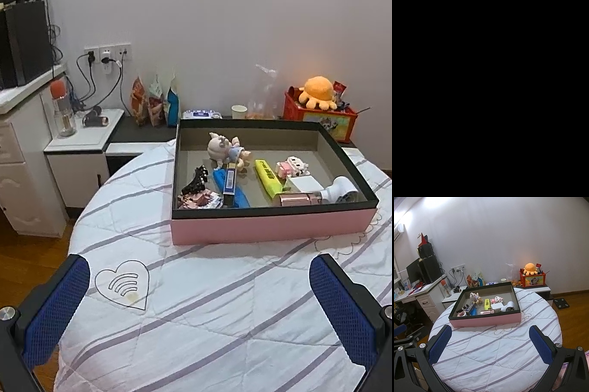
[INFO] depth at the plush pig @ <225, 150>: 42.7cm
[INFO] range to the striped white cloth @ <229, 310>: 26.4cm
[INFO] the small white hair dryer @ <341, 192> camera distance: 33.4cm
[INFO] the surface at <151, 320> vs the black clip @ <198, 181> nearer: the surface at <151, 320>
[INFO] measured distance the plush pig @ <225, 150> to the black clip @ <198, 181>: 8.7cm
